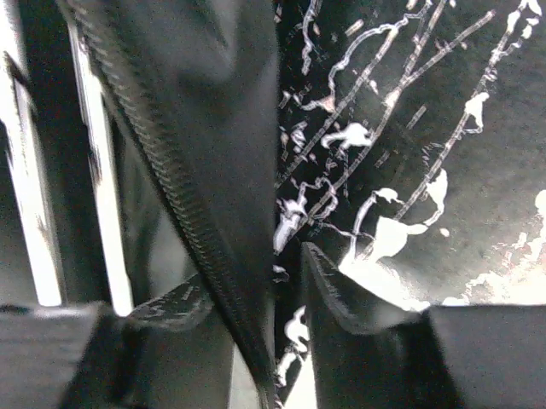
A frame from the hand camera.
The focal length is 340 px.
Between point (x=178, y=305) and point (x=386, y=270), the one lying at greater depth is point (x=386, y=270).
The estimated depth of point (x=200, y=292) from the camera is 93 millimetres.
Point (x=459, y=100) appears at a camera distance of 127 millimetres.
